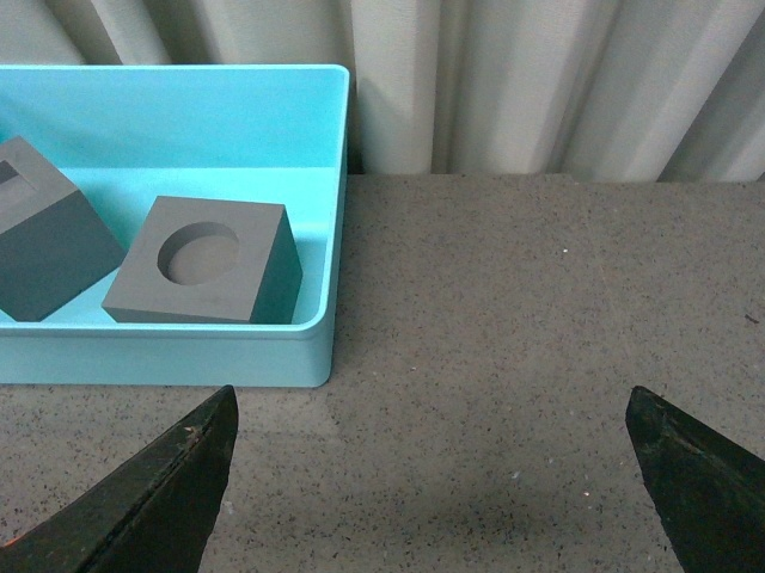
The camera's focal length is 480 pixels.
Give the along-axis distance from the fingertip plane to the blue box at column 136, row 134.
Approximately 36 centimetres.
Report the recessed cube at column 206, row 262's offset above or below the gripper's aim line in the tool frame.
The gripper should go 6 centimetres down.
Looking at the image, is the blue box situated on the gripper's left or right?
Left!
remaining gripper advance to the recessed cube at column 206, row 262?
20 centimetres or so.
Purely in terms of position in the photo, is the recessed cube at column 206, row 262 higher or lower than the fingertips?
In the photo, the recessed cube at column 206, row 262 appears higher than the fingertips.
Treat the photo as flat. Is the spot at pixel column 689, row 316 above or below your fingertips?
In the photo, the spot at pixel column 689, row 316 is above the fingertips.
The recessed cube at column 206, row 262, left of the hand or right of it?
Left, no doubt.
